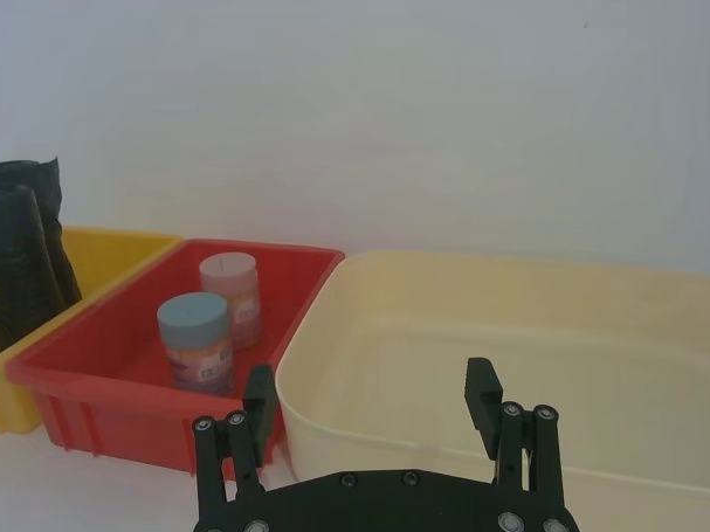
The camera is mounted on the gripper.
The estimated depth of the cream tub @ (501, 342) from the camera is 434 millimeters.
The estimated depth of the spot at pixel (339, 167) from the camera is 478 millimeters.
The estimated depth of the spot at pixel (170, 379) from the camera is 382 millimeters.
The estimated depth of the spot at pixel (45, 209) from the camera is 359 millimeters.
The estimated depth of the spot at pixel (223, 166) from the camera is 502 millimeters.
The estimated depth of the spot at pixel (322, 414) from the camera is 352 millimeters.
